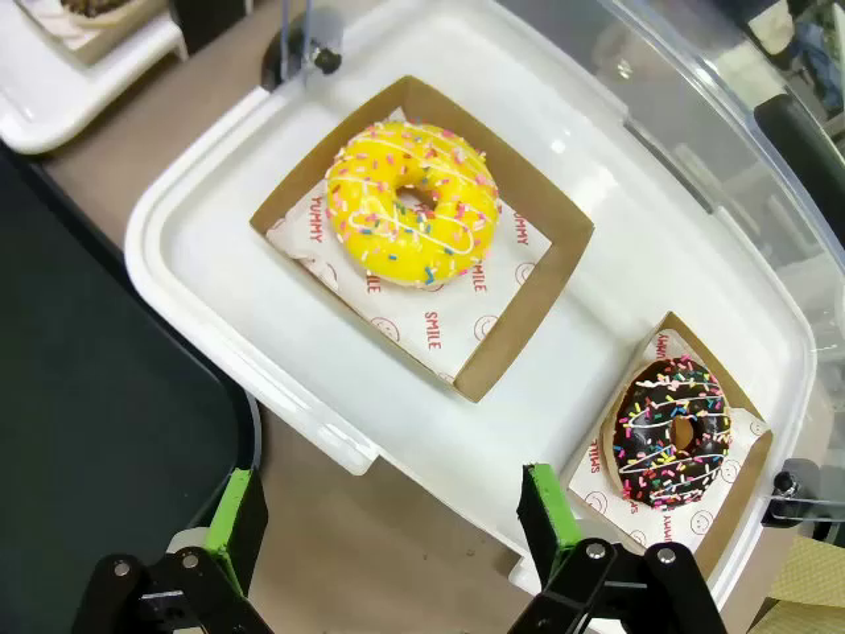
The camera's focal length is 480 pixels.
how wide the yellow donut is in meters?
Answer:
0.09 metres.
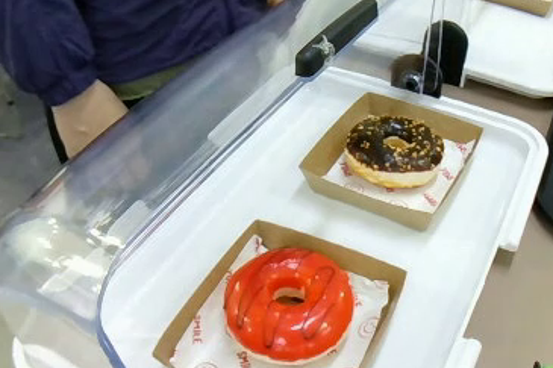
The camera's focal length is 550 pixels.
how wide the donut at (290, 296) is in meters?
Answer:
0.09 metres.
